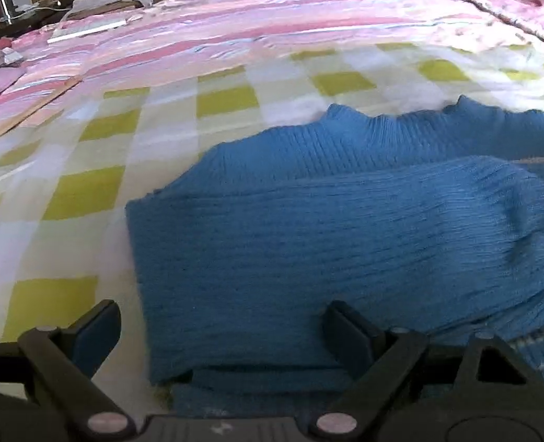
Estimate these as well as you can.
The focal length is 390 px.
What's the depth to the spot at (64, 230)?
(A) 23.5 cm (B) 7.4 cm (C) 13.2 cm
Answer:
A
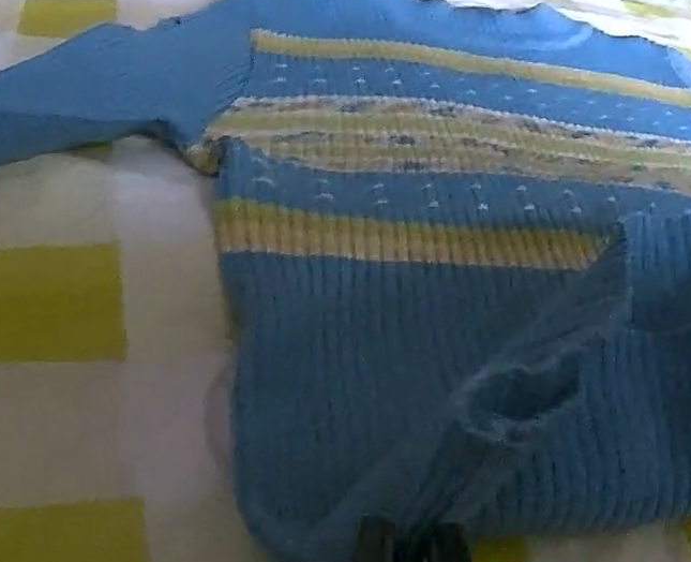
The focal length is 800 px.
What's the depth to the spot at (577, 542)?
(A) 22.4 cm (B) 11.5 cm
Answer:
A
